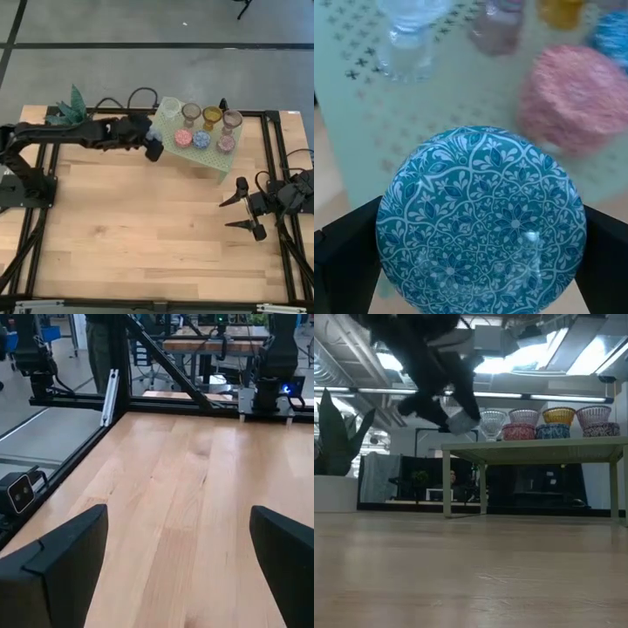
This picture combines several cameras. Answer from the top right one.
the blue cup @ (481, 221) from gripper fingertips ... 3.0 centimetres.
